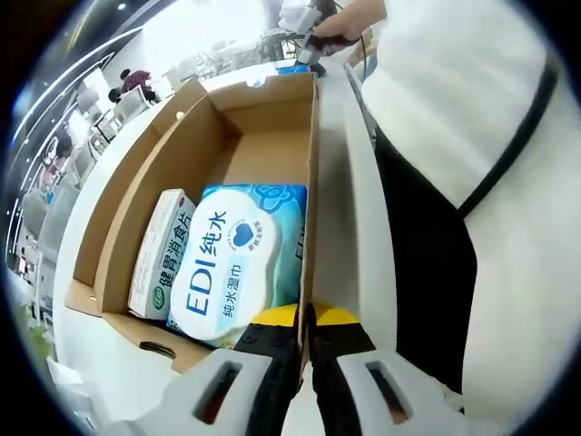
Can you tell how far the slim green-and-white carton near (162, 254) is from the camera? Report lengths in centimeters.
It's about 12.6cm away.
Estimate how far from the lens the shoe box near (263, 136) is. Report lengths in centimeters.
Roughly 26.2cm from the viewpoint.
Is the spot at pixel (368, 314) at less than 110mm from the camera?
no
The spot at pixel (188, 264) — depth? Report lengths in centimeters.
Depth: 11.6cm.
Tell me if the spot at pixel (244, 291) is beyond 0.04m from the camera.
yes
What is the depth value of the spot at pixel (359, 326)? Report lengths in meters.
Looks like 0.078m.
